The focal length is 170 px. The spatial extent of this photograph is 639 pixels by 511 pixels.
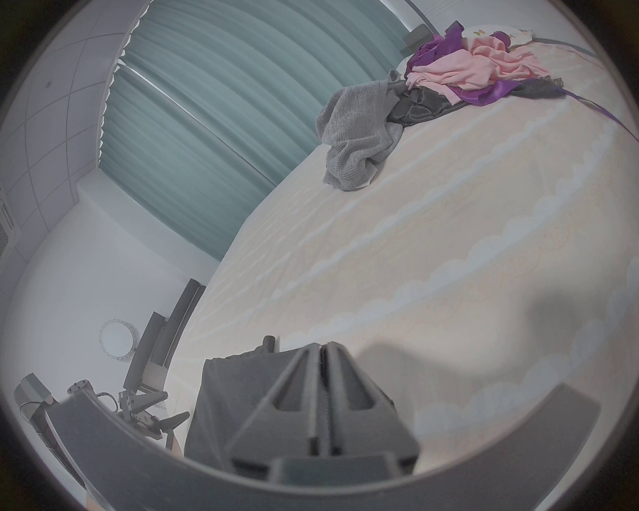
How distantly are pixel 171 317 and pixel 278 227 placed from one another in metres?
2.229

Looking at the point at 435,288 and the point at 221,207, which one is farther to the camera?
the point at 221,207

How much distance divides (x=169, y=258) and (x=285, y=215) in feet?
7.841

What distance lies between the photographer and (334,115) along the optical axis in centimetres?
22.8

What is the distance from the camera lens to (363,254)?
0.525ft

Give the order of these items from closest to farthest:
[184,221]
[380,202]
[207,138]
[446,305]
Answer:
1. [446,305]
2. [380,202]
3. [207,138]
4. [184,221]

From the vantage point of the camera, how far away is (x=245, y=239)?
2.484 feet

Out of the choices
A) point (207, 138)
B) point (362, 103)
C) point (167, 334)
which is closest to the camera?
point (362, 103)

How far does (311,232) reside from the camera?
0.271 meters

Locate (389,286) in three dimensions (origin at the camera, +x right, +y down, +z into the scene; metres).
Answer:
(0.052, 0.023, 0.122)

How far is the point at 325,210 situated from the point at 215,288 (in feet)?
2.052

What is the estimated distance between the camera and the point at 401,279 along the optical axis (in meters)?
0.117

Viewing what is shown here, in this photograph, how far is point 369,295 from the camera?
0.425ft

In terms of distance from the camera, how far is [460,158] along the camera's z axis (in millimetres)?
130

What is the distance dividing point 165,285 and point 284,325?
2603 mm

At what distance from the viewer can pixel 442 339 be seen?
0.076 m

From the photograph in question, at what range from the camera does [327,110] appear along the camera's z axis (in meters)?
0.254

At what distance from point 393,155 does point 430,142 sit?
61 millimetres

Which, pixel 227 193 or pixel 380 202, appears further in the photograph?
pixel 227 193

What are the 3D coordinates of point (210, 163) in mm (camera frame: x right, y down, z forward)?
(-1060, -898, 1384)

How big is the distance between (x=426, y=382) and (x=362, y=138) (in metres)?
0.283

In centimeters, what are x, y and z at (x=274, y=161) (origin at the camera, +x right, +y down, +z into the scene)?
(-39.6, -83.2, 138.5)

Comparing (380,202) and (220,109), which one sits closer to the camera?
(380,202)
